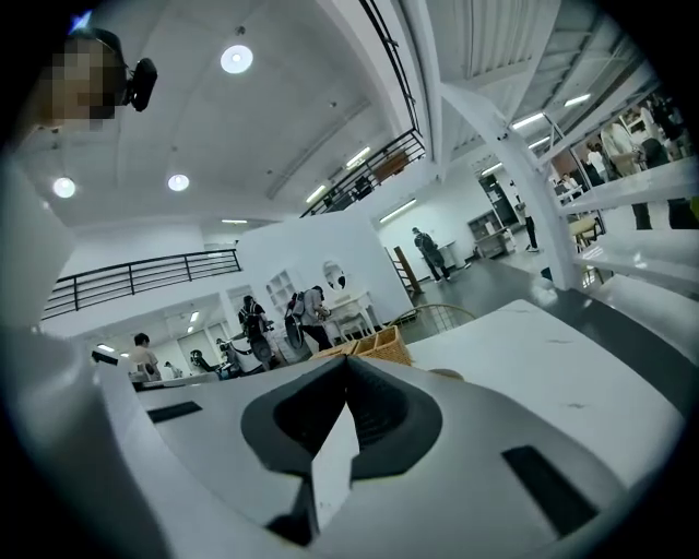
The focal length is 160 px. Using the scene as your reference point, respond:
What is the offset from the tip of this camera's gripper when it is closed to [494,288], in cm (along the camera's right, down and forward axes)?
(211.1, 12.5, 185.0)

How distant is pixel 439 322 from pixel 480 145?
13.217ft

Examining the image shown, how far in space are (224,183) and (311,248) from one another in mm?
5084

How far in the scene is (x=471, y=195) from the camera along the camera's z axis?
3749mm

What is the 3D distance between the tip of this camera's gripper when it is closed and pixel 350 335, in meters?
3.017

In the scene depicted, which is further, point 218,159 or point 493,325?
point 218,159

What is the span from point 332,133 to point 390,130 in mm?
2581

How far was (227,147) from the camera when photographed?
11.728ft

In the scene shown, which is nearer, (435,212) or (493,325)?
(493,325)

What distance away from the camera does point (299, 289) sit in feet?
11.008

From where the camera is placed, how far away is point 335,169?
6.974 m

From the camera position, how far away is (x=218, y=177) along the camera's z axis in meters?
4.376

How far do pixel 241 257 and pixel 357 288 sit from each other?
3572 millimetres

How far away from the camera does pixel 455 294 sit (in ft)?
8.614

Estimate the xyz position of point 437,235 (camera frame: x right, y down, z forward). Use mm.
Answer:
(2505, -1188, 4338)

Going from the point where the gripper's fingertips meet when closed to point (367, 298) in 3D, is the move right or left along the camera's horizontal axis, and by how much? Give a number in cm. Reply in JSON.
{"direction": "right", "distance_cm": 29.9}

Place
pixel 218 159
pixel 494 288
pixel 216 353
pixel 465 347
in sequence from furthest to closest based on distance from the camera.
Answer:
pixel 216 353, pixel 218 159, pixel 494 288, pixel 465 347

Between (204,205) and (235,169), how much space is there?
5.637 feet

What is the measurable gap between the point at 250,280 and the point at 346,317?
3.074 meters

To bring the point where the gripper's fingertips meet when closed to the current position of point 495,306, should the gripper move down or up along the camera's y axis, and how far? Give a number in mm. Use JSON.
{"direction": "down", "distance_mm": 295}

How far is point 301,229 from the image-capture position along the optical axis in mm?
3255

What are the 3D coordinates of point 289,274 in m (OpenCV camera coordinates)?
(-1.280, -0.044, 3.399)

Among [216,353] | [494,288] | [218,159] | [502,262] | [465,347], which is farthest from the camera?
[216,353]

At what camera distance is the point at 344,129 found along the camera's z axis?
489.6 cm

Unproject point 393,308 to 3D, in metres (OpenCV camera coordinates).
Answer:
(0.730, 0.532, 2.677)

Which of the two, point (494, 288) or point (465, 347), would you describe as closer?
point (465, 347)

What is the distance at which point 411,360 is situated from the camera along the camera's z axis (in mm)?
411
